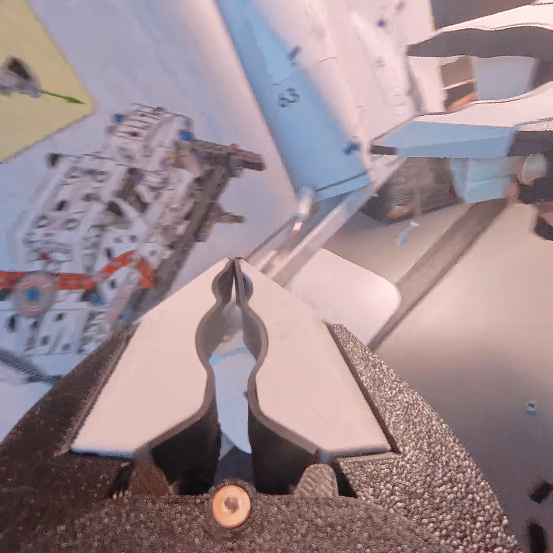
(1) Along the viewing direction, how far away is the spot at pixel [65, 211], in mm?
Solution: 110
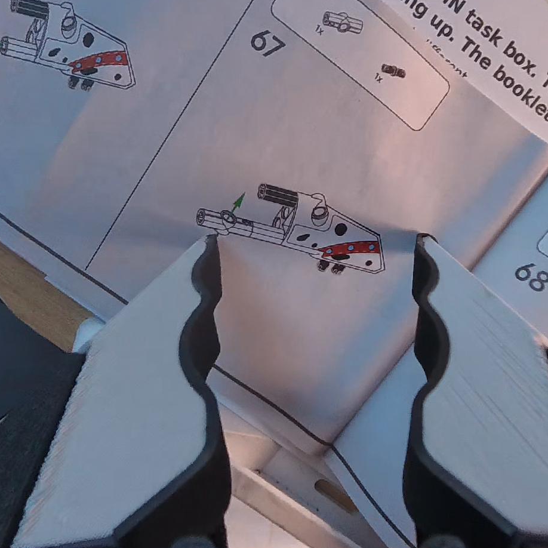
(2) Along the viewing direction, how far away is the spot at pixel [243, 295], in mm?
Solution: 153
